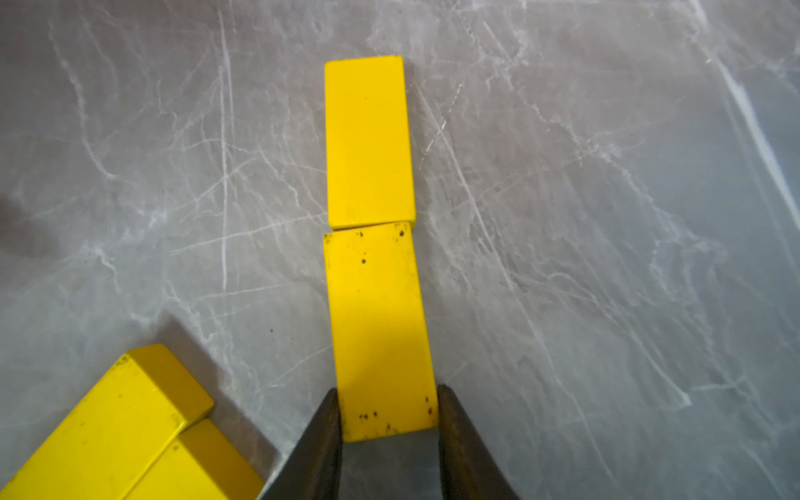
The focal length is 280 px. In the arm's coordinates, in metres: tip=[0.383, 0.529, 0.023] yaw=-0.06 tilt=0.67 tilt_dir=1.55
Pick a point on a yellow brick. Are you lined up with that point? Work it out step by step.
Yellow brick: pixel (378, 330)
Spot straight below the gripper: (393, 404)
Offset right in the image ~ -0.005 m
Offset up in the image ~ 0.023 m
Image right, in the arm's axes = (cos(yaw), sin(yaw)) = (cos(-0.06), sin(-0.06)) = (0.998, -0.060)
Image up, in the arm's axes = (-sin(yaw), cos(yaw)) = (0.060, 0.998)
Move = offset right * image right + offset up * image up = -0.005 * (0.998, -0.060) + 0.023 * (0.060, 0.998) = (-0.004, 0.023) m
Target = tip + move = (0.383, 0.529) + (-0.004, 0.023) = (0.379, 0.552) m
Length of the move = sqrt((-0.004)**2 + 0.023**2) = 0.023 m
Lined up (within 0.02 m)? 0.023 >= 0.02, so no
